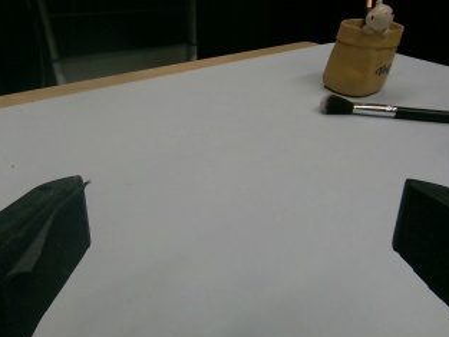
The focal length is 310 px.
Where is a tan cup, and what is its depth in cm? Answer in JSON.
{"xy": [357, 68], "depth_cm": 36.4}
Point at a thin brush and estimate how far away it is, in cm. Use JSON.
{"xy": [337, 105], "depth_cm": 33.7}
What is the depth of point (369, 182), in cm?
24.5
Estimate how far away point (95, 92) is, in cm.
38.7
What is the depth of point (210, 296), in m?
0.163
